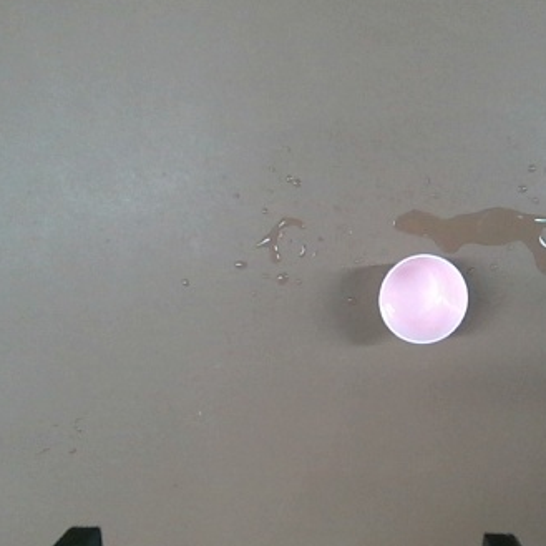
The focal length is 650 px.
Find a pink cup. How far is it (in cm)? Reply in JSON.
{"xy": [422, 289], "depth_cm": 60.8}
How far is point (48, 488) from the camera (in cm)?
67.2
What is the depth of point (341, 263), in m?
0.633
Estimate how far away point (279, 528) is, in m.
0.677
